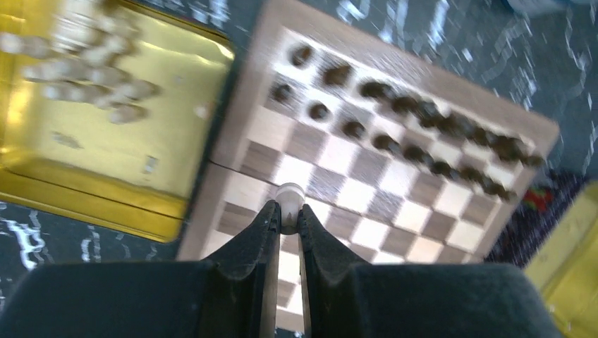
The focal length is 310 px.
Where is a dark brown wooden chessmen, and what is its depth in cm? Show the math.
Pixel: (337, 74)
Edge pixels: (324, 74), (349, 74)
Size in the image = 349 − 324 = 25 px
True size ≈ 2.1 cm
Depth = focal length × true size / size in the image = 310 × 2.1 / 25 = 26.0 cm
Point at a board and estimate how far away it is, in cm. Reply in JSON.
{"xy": [397, 203], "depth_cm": 28.4}
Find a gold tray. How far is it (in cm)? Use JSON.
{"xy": [75, 158], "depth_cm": 26.5}
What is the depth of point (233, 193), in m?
0.265
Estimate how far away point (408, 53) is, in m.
0.248
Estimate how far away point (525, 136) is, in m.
0.278
